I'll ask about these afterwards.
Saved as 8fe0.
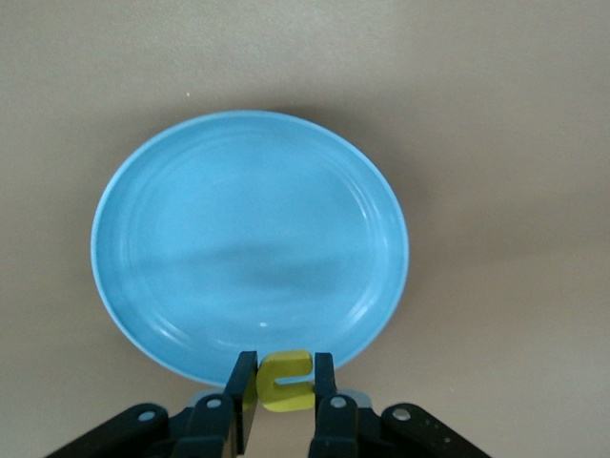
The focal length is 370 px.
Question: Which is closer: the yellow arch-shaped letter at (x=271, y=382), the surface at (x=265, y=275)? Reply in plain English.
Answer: The yellow arch-shaped letter at (x=271, y=382), I think.

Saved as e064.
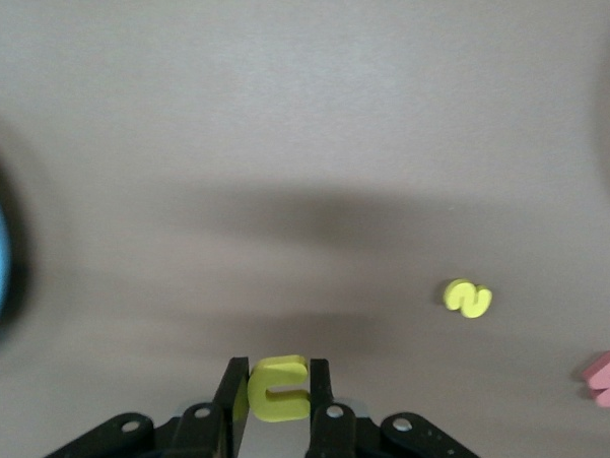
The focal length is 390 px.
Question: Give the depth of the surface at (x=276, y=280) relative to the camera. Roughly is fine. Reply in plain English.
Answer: It's about 0.24 metres away.

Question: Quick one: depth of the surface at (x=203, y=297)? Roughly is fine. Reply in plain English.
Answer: Estimated at 0.25 metres.

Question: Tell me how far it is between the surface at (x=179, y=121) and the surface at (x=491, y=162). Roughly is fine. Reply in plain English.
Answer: They're about 0.18 metres apart.

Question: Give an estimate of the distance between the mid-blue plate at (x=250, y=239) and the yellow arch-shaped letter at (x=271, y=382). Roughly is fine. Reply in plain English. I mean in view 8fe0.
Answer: Roughly 0.12 metres in a straight line.

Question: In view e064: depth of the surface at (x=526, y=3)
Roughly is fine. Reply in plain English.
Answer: About 0.20 metres.

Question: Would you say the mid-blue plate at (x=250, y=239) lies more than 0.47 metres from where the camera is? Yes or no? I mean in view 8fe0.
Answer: no

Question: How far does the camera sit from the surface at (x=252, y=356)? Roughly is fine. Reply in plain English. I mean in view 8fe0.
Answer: Depth: 0.15 metres.

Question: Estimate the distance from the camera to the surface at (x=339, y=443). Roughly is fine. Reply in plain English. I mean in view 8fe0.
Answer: Estimated at 0.09 metres.

